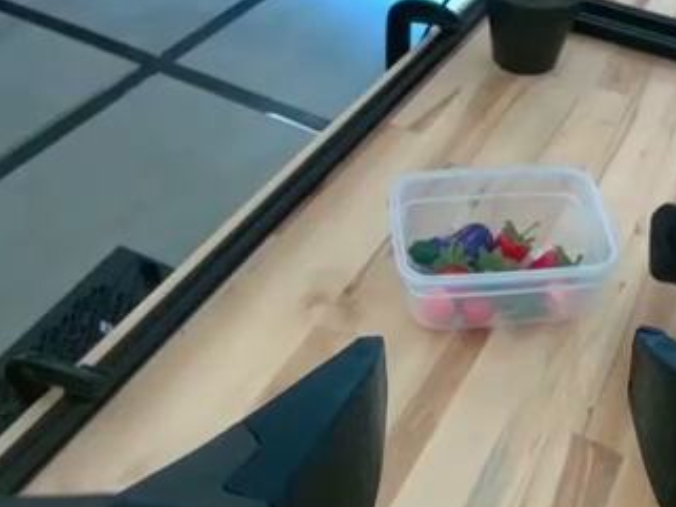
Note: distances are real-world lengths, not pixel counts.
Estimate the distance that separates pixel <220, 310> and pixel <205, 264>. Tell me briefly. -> 46 mm
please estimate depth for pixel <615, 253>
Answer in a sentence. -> It's 495 mm away.
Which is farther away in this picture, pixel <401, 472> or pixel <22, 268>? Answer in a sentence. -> Pixel <22, 268> is more distant.
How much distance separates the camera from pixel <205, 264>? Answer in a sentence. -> I'd say 615 mm.
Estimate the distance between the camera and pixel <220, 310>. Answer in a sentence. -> That's 596 mm.
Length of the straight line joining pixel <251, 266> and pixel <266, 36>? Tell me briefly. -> About 2078 mm.
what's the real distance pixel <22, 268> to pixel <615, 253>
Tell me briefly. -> Straight line: 1620 mm.
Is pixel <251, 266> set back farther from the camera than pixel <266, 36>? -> no
